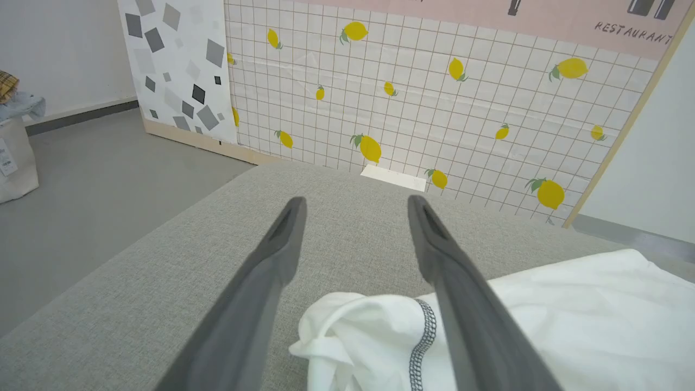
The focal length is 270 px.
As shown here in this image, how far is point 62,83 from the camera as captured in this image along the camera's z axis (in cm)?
123.5

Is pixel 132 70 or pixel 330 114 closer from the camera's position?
pixel 330 114

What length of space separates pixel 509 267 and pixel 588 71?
27.25 inches

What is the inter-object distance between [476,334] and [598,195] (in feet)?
4.082

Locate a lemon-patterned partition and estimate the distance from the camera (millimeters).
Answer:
(434,98), 811 millimeters

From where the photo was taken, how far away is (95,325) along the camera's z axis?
203mm

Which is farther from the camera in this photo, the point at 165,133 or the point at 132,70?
the point at 165,133

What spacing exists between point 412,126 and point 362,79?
220mm

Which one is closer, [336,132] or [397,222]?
[397,222]

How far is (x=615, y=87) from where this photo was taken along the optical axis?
65.1 centimetres

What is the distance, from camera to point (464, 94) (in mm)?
779

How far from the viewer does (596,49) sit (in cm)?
63.2

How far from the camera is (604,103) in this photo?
674mm

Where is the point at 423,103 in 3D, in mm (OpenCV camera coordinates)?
(241, -254, 827)

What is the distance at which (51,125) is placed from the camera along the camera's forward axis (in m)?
1.260

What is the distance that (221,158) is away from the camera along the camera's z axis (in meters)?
1.207

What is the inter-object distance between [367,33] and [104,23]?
1448 mm

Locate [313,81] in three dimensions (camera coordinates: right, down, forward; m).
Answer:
(-0.111, -0.355, 0.910)
